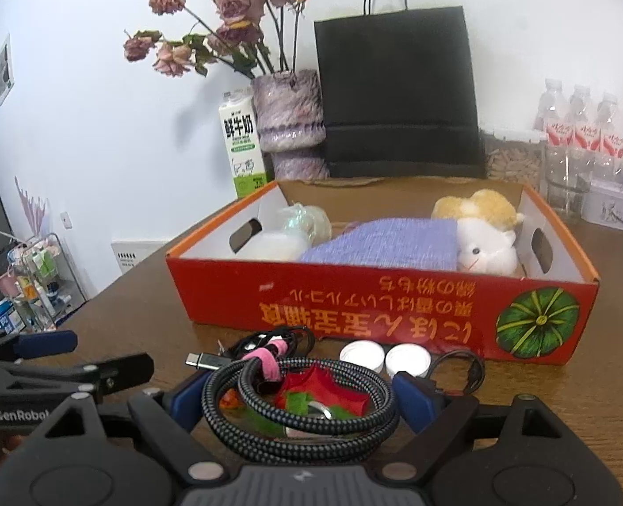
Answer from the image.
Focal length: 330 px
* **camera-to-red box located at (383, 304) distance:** 8.1 inches
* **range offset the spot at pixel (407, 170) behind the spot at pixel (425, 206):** 4.9 inches
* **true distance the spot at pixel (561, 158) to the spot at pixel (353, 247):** 16.3 inches
